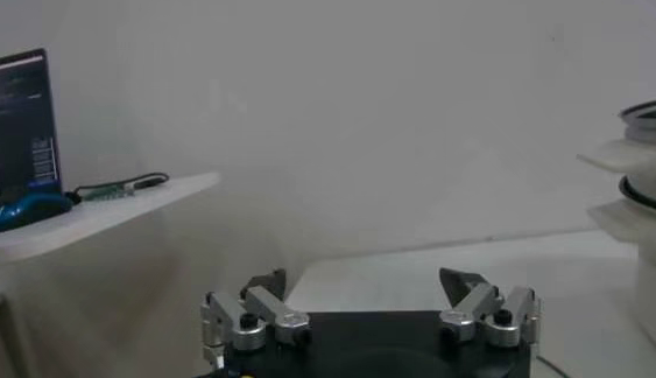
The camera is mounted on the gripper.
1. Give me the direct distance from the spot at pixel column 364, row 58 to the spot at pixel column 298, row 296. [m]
0.413 m
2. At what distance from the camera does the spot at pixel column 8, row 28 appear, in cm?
80.2 cm
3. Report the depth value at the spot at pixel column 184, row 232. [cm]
82.0 cm
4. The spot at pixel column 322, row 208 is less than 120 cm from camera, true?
yes
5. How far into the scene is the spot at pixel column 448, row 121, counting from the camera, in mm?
652 mm
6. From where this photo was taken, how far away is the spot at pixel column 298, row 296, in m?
0.611 m
